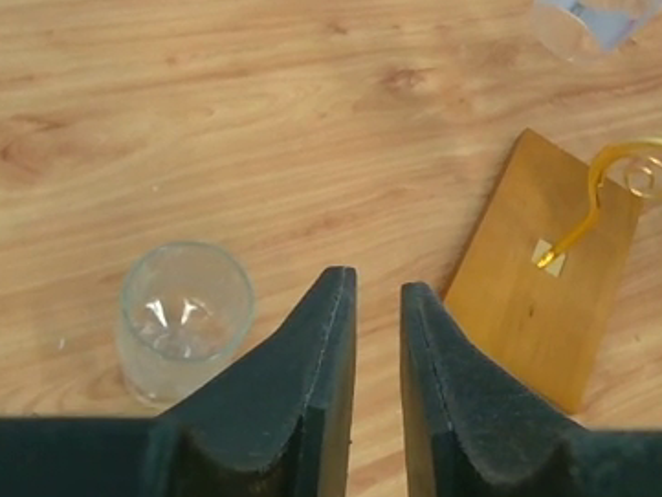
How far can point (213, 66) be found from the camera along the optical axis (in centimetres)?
61.9

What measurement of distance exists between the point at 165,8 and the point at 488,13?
0.990ft

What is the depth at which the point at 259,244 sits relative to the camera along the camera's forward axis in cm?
56.5

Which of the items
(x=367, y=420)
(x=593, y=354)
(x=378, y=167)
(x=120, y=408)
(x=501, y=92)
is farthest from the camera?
(x=501, y=92)

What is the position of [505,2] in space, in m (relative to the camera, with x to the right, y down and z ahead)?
(0.170, -0.239, 0.748)

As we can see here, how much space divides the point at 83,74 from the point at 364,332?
278mm

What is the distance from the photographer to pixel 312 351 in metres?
0.10

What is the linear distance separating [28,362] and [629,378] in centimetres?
42.7

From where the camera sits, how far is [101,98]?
58.0cm

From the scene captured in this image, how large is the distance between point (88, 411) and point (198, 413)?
43.1cm

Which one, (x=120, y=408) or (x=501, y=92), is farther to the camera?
(x=501, y=92)

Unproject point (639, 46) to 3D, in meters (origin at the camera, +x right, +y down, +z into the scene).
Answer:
(0.315, -0.206, 0.777)

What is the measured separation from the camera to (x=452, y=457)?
6.9 cm

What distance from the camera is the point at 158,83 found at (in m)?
0.60

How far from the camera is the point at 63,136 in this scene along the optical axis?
1.833 feet

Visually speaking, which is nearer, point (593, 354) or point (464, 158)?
point (593, 354)

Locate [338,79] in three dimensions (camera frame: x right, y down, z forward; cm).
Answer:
(0.7, -14.0, 64.8)

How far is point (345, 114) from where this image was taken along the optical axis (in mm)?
635

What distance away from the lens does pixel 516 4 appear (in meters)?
0.75

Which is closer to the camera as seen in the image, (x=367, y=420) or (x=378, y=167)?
(x=367, y=420)

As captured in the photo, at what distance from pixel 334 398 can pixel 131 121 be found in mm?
509

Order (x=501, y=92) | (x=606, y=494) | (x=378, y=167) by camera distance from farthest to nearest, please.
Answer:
(x=501, y=92) > (x=378, y=167) > (x=606, y=494)

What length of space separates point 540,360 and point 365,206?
171 mm
